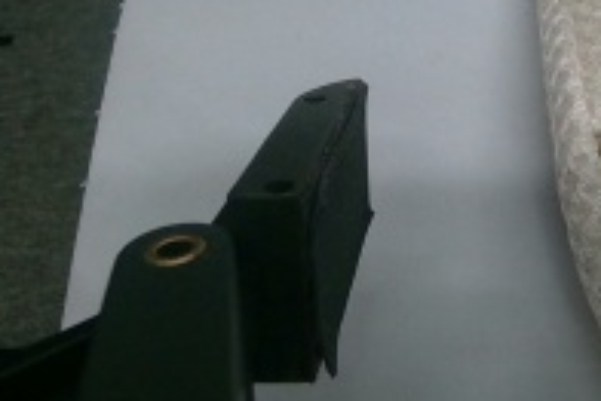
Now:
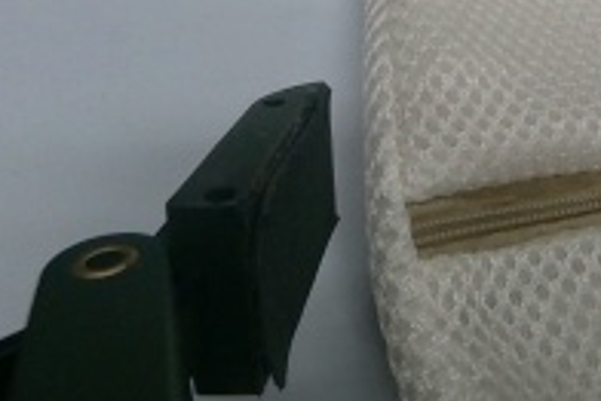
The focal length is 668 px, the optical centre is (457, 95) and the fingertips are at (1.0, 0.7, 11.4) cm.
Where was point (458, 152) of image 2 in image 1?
out of view
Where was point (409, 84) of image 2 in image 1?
[593, 31]
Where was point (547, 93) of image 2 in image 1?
out of view
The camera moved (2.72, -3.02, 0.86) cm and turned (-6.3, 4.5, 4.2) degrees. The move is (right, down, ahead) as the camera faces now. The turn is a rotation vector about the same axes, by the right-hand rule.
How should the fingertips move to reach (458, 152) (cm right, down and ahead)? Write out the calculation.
Match in image 1: out of view, so can't triangulate
Estimated depth ≈ 14.0 cm
Right of the camera = (x − centre x) × depth ÷ focal length = (458 − 457) × 14.0 ÷ 668 = 0.0 cm
Down from the camera = (y − centre y) × depth ÷ focal length = (152 − 95) × 14.0 ÷ 668 = 1.2 cm
From the fingertips = (right, down, depth) − fingertips = (0.0, 1.2, 14.0) − (1.0, 0.7, 11.4) = (-1.0, 0.5, 2.6) cm
Between the fingers? no
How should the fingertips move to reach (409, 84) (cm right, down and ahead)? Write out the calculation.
Match in image 1: (593, 31)
Lens distortion: small
Corrected for the turn = (593, 31) rotated by (6.3, -4.5, -4.2) degrees = (533, -51)
Shift in y = -51 − 84 = -135 px
Pixels from centre = -51 − 95 = -146 px
Depth = (focal length × move down − pixels from centre × move ahead) ÷ shift = (668 × (-3.02) − (-146) × 0.86) ÷ (-135) = (-2017.36 − (-125.56)) ÷ (-135) = -1891.8 ÷ (-135) = 14.0 cm
Right of the camera = (x − centre x) × depth ÷ focal length = (409 − 457) × 14.0 ÷ 668 = -1.0 cm
Down from the camera = (y − centre y) × depth ÷ focal length = (84 − 95) × 14.0 ÷ 668 = -0.2 cm
From the fingertips = (right, down, depth) − fingertips = (-1.0, -0.2, 14.0) − (1.0, 0.7, 11.4) = (-2.0, -0.9, 2.6) cm
Between the fingers? no
